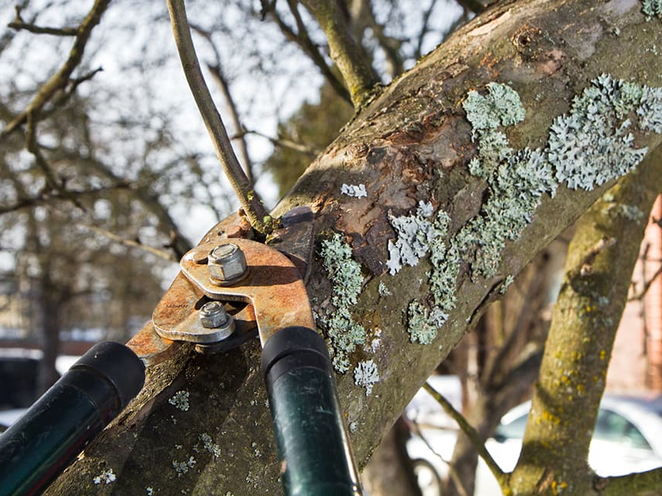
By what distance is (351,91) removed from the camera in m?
1.83

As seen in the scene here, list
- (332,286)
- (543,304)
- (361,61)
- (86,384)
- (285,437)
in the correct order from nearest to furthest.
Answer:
1. (285,437)
2. (86,384)
3. (332,286)
4. (361,61)
5. (543,304)

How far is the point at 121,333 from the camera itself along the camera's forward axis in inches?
594

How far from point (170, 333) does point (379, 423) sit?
34cm

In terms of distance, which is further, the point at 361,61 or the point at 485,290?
the point at 361,61

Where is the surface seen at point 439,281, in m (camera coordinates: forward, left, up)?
(1.14, -0.17, -0.05)

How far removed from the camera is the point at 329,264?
1.08 meters

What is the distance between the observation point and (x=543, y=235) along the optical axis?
127 centimetres

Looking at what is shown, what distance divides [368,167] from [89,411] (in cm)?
54

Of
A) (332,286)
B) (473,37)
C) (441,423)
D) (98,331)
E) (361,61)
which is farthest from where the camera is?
(98,331)

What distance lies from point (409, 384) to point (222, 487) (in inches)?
13.5

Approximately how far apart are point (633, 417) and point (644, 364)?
14.5ft

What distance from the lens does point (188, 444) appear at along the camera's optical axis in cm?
95

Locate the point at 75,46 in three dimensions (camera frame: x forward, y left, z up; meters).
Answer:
(2.34, 0.80, 0.63)

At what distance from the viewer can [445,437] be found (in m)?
8.73

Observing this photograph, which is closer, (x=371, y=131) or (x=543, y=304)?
(x=371, y=131)

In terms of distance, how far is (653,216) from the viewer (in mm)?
2718

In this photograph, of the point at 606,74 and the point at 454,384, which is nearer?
the point at 606,74

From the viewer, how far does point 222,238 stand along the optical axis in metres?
1.18

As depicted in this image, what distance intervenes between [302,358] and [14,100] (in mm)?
7131

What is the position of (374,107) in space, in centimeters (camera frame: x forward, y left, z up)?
(133, -8, 25)

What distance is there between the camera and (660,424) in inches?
287

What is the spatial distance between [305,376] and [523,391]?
3.90m
